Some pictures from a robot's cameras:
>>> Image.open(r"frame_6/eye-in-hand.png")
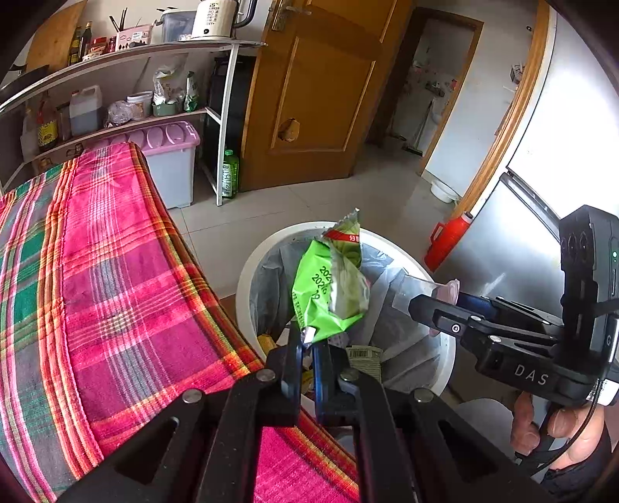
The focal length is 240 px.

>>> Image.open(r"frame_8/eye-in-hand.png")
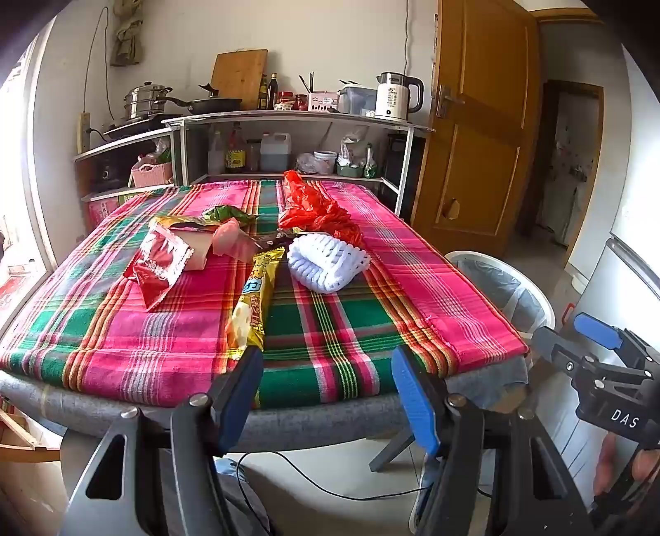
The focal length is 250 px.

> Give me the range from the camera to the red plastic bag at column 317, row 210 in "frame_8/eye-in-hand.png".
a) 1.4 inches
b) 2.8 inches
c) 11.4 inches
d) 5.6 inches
c
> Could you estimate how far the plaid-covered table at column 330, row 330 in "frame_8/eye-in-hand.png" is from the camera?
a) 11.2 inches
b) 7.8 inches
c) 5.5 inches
b
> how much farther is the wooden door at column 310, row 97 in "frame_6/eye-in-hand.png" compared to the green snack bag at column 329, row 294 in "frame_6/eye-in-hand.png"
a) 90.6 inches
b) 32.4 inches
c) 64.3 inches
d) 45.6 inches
b
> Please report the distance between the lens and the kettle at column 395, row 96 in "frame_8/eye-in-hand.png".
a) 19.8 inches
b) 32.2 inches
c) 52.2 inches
b
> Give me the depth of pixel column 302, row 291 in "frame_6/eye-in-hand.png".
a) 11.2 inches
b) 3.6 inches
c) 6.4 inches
b
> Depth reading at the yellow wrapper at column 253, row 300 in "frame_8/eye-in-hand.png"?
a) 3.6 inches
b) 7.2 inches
b
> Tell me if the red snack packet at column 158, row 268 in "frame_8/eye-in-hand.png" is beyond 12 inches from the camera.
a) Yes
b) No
b
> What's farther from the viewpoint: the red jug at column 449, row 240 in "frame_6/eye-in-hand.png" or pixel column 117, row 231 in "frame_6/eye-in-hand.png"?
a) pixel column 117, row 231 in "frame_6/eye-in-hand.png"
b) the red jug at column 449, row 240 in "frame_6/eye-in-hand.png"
b
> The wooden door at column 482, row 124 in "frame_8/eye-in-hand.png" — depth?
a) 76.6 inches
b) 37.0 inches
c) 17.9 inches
b
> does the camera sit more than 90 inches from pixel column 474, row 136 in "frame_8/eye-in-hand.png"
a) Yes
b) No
b
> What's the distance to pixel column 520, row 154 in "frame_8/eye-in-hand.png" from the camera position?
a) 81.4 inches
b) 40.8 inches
b
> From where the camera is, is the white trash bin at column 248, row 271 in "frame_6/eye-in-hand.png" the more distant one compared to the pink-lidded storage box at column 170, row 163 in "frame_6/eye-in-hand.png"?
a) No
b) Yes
a
